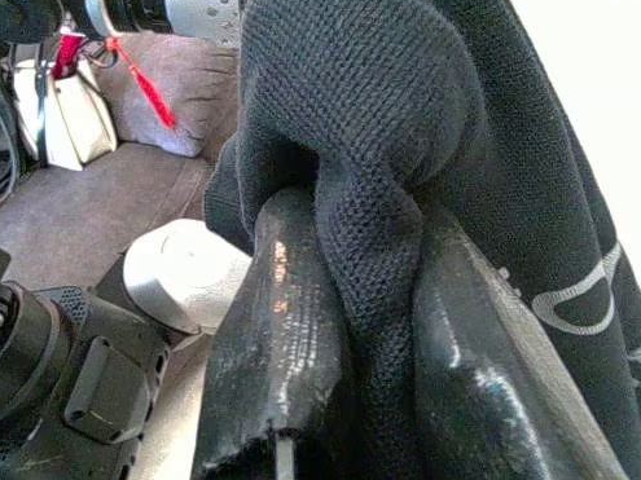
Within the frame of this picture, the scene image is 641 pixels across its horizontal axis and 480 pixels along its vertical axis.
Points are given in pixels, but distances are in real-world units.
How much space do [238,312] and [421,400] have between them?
0.024 meters

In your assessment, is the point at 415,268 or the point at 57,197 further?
the point at 57,197

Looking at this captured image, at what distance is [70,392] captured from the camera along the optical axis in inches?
9.72

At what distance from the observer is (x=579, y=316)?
116mm

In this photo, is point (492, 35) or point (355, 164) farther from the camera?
point (492, 35)

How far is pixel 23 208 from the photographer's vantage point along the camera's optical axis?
903 millimetres

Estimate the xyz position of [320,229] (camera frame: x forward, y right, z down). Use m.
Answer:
(0.067, 0.000, -0.001)

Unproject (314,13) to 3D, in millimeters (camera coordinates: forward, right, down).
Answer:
(67, -1, -29)

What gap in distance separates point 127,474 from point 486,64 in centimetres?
27.5

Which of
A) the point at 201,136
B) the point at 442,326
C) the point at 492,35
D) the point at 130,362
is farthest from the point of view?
the point at 201,136

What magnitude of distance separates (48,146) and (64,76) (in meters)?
0.134

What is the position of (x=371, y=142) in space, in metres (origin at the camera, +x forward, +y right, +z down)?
(0.064, 0.006, -0.012)

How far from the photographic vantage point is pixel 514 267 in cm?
11.2

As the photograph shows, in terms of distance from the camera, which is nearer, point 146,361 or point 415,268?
point 415,268

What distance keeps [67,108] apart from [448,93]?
36.44 inches

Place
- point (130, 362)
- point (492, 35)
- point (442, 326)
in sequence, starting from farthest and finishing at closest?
1. point (130, 362)
2. point (492, 35)
3. point (442, 326)

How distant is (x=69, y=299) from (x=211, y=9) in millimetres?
174

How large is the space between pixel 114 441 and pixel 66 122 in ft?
2.446

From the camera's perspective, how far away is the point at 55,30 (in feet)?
0.883

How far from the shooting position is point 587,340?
119 millimetres

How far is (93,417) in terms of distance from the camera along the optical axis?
24.9 cm

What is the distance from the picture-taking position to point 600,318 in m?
0.117

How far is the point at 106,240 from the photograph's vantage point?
0.810 m
